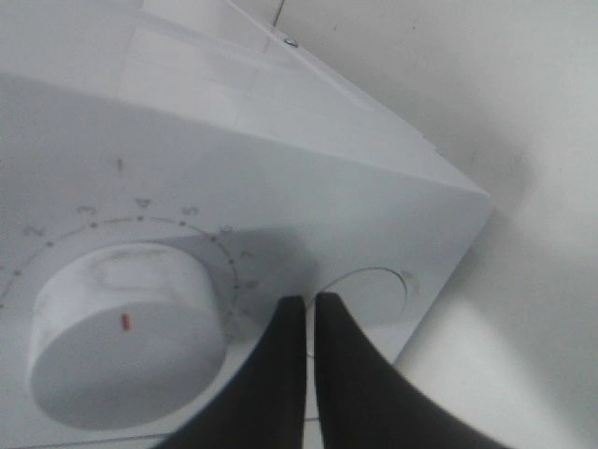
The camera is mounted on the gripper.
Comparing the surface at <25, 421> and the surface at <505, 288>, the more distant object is the surface at <505, 288>.
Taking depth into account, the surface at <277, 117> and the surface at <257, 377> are 2.3 inches apart.
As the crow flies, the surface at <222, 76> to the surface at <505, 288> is 4.2 inches.
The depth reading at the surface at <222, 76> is 5.0 inches.
